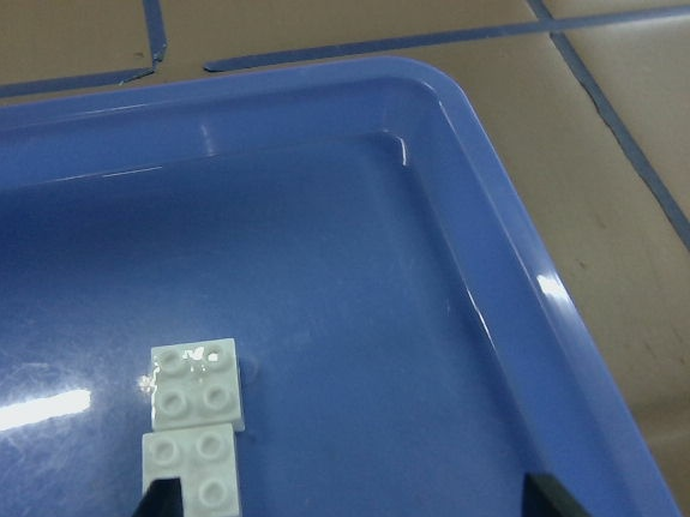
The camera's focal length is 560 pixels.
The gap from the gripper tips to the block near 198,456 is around 0.062 m.
